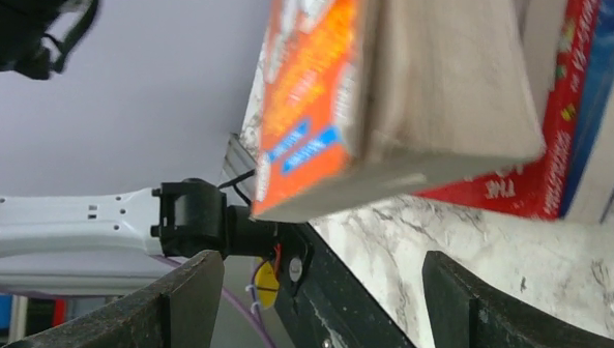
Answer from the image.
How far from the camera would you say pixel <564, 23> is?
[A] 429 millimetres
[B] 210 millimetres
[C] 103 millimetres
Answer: [B] 210 millimetres
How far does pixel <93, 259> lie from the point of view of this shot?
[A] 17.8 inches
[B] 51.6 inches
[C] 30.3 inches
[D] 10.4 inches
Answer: [C] 30.3 inches
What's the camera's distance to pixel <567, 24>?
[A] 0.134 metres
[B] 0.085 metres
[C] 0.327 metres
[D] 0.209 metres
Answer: [D] 0.209 metres
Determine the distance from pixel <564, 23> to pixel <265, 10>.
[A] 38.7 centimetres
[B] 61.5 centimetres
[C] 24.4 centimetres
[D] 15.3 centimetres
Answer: [B] 61.5 centimetres
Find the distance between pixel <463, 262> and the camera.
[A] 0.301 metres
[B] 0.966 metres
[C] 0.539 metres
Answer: [A] 0.301 metres
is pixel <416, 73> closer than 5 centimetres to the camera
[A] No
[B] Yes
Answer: [A] No
